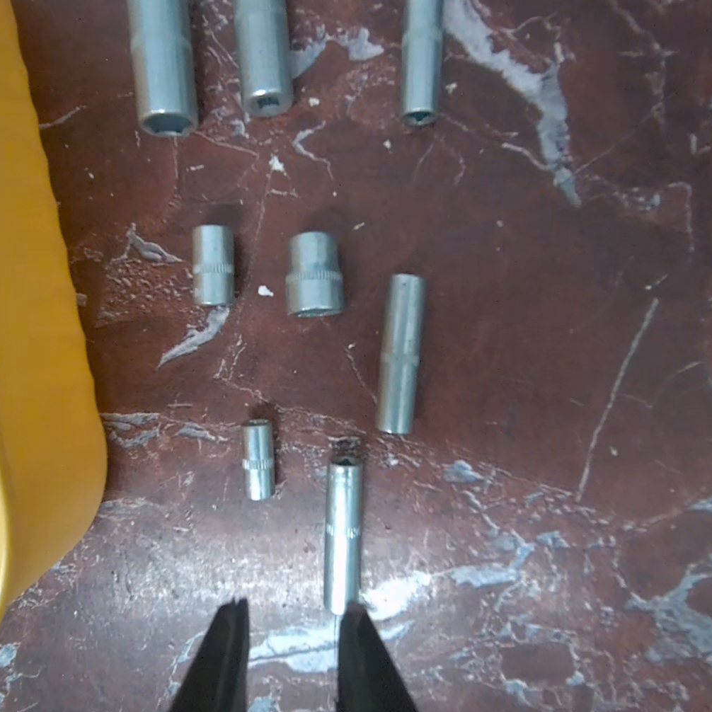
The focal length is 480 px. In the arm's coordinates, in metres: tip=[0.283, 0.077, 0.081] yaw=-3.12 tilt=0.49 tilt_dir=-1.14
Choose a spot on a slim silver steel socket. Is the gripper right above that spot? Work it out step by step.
Slim silver steel socket: at (259, 458)
Spot straight below the gripper: (331, 518)
Error right in the picture ~ -0.025 m
Error up in the picture ~ 0.017 m
Picture right, in the arm's axes = (cos(yaw), sin(yaw)) = (cos(-3.12), sin(-3.12)) = (-1.000, -0.022)
Picture up, in the arm's axes = (-sin(yaw), cos(yaw)) = (0.022, -1.000)
Move = error right * picture right + error up * picture up = -0.025 * (-1.000, -0.022) + 0.017 * (0.022, -1.000) = (0.025, -0.016) m
Goal = tip + move = (0.283, 0.077) + (0.025, -0.016) = (0.308, 0.061) m
Length of the move = sqrt(0.025**2 + (-0.016)**2) = 0.030 m
Lined up (within 0.02 m)? 0.030 >= 0.02, so no
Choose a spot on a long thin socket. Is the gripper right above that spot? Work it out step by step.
Long thin socket: at (400, 352)
Spot straight below the gripper: (331, 518)
Error right in the picture ~ 0.022 m
Error up in the picture ~ 0.051 m
Picture right, in the arm's axes = (cos(yaw), sin(yaw)) = (cos(-3.12), sin(-3.12)) = (-1.000, -0.022)
Picture up, in the arm's axes = (-sin(yaw), cos(yaw)) = (0.022, -1.000)
Move = error right * picture right + error up * picture up = 0.022 * (-1.000, -0.022) + 0.051 * (0.022, -1.000) = (-0.021, -0.051) m
Goal = tip + move = (0.283, 0.077) + (-0.021, -0.051) = (0.262, 0.026) m
Length of the move = sqrt((-0.021)**2 + (-0.051)**2) = 0.055 m
Lined up (within 0.02 m)? 0.055 >= 0.02, so no
